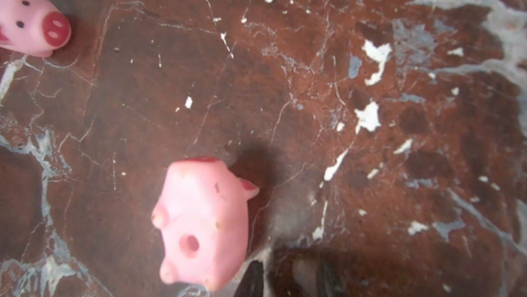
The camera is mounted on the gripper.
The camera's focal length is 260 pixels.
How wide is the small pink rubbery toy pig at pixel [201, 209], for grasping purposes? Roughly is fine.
roughly 0.03 metres

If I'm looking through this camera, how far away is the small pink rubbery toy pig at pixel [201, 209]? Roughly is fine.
roughly 0.08 metres

